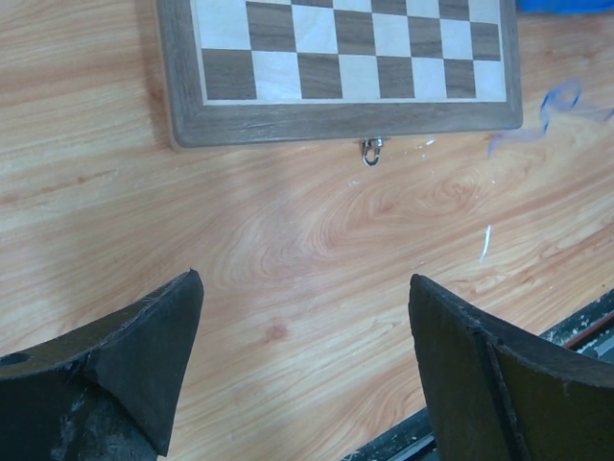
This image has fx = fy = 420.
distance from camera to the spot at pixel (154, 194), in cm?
It's roughly 25.8 centimeters from the lens.

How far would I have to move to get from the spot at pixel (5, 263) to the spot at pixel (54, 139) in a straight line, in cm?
The distance is about 7.4 centimeters.

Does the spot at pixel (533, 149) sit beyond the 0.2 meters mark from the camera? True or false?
True.

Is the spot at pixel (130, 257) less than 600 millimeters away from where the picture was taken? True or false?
True.

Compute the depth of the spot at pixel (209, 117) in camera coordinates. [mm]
It's roughly 247 millimeters from the lens.

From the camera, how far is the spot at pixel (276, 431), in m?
0.294 meters.

